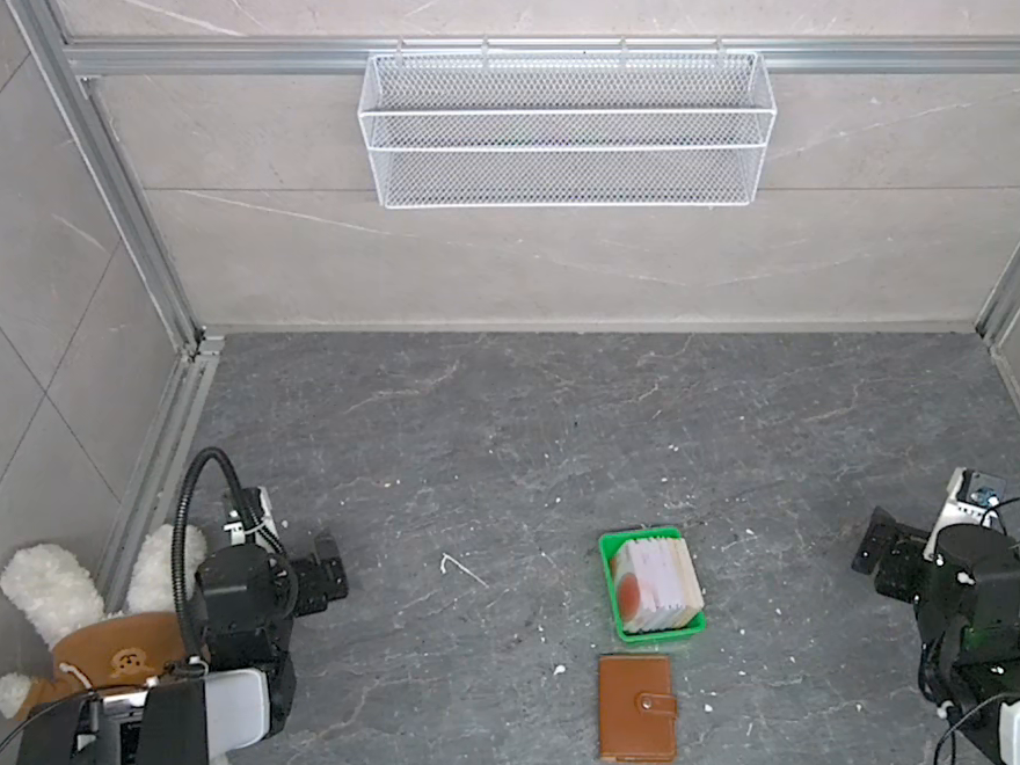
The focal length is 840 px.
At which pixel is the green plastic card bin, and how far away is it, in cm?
(609, 543), 96.8 cm
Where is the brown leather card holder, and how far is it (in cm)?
(636, 705), 86.4 cm
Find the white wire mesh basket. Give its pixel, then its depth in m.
(423, 145), 0.955 m
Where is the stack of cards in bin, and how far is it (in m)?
(656, 580), 0.922 m
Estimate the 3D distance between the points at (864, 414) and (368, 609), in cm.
69.2
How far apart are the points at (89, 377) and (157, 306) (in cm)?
20.2
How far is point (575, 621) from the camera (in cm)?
94.6
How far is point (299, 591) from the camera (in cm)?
85.1
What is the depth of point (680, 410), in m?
1.141
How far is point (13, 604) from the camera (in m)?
0.836
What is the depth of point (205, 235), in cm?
114.0
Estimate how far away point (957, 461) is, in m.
1.107
